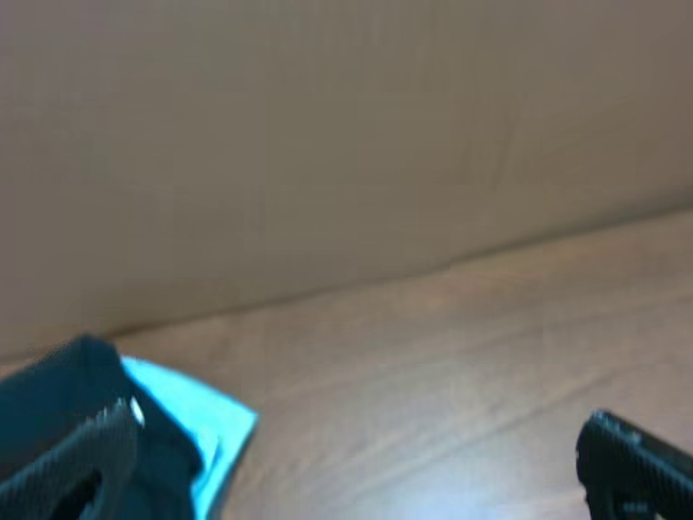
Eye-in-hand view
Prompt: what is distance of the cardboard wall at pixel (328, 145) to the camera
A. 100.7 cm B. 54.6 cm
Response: B

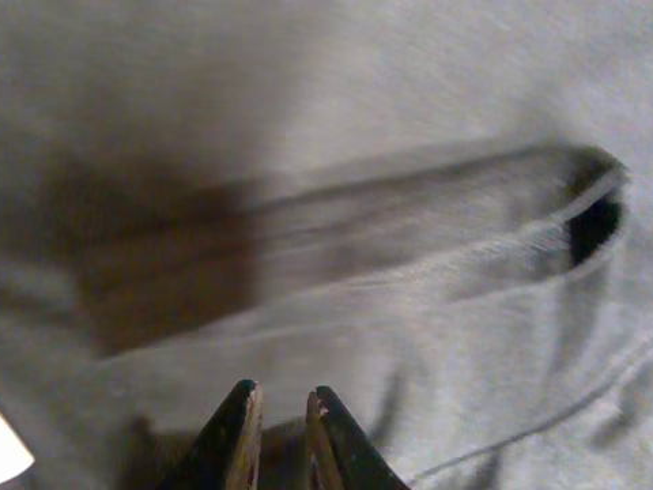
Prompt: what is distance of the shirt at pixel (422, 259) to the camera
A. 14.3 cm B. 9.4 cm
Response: A

